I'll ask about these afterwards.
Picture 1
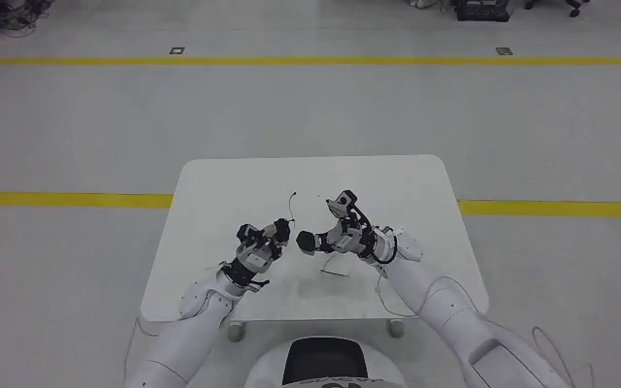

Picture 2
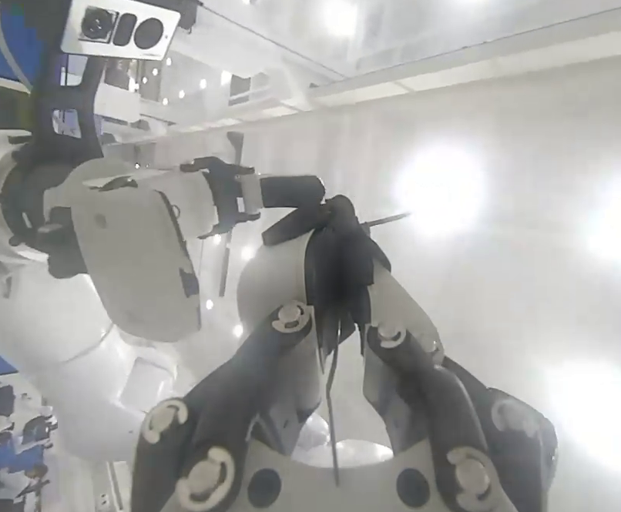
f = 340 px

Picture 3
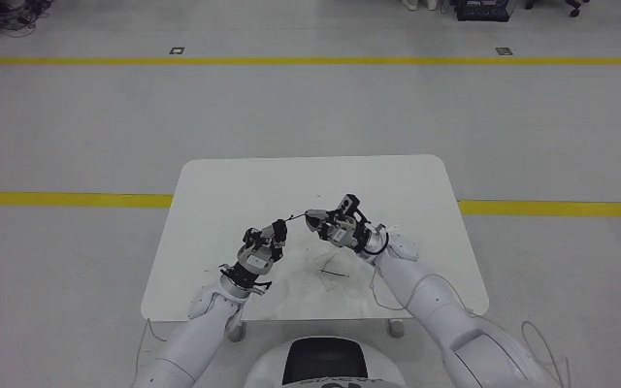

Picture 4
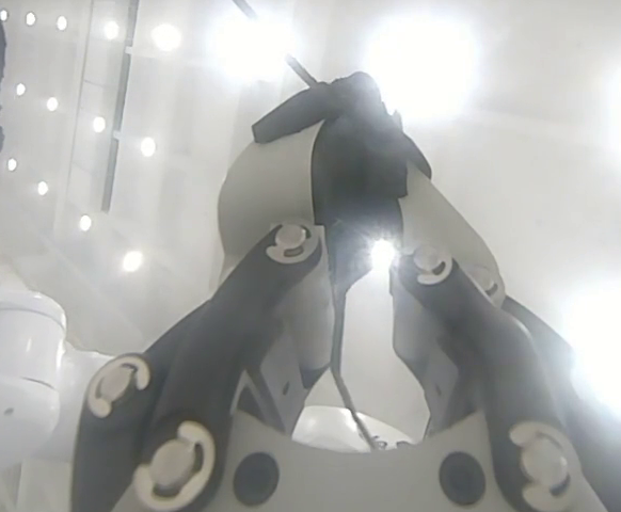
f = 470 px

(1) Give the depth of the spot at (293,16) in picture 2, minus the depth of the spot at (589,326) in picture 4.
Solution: 134 cm.
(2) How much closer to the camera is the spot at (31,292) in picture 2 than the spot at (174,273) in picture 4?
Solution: 540 cm.
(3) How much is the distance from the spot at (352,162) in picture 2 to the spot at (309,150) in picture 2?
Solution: Around 97 cm.
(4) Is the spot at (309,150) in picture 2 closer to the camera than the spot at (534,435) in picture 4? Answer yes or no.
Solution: No.
